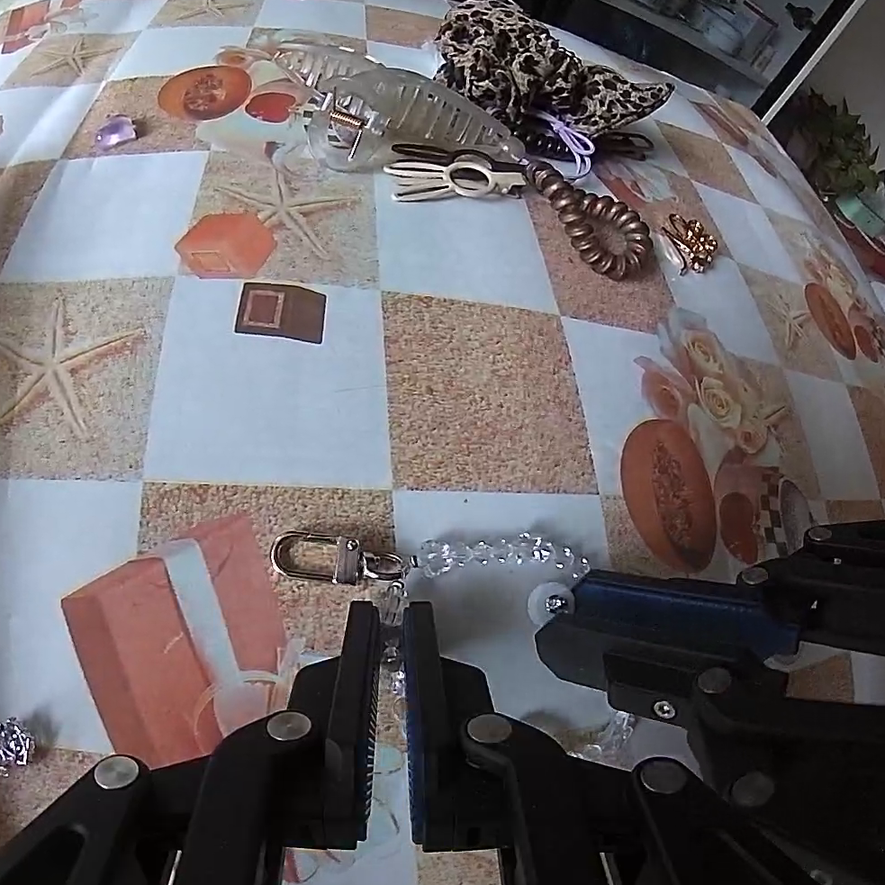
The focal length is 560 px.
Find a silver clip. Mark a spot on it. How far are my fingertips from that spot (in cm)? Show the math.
Where the fingertips would meet: at (391, 620), depth ≈ 13.1 cm
Silver clip: at (353, 565), depth ≈ 13.1 cm
Forward = object depth - fingertip depth = 13.1 - 13.1 = 0.0 cm
Right of the fingertips ≈ -0.9 cm
Down from the fingertips ≈ -1.3 cm
Total distance = sqrt(forward^2 + right^2 + down^2) = sqrt(0.0^2 + (-0.9)^2 + (-1.3)^2) = 1.6 cm
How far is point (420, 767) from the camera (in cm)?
7.3
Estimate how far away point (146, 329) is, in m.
0.140
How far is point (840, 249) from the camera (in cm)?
27.9
